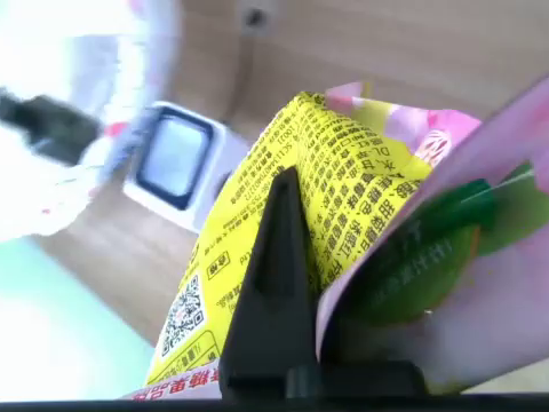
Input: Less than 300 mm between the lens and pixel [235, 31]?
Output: No.
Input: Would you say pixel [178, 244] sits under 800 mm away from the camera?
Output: Yes.
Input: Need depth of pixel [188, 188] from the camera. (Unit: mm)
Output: 356 mm.
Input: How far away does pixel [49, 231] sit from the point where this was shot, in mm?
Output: 466 mm.
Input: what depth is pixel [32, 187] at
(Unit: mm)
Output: 478 mm.
